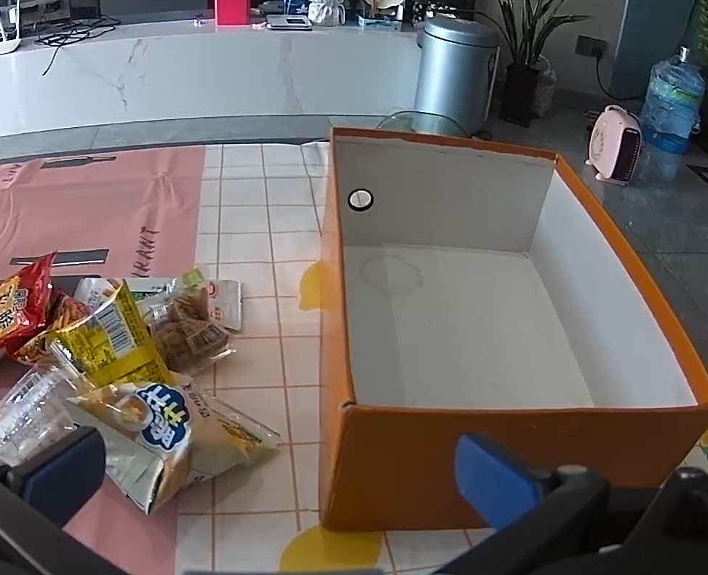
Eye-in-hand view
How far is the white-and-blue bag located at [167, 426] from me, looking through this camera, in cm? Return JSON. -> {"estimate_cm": 26.8}
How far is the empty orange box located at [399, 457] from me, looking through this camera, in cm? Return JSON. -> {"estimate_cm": 24.4}
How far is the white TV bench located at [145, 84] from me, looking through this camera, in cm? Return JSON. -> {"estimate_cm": 163.4}
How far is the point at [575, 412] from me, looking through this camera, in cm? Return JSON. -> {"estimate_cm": 23.4}
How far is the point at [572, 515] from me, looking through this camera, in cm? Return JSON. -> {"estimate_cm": 7.4}
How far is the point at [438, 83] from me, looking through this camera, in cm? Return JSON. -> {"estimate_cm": 168.3}
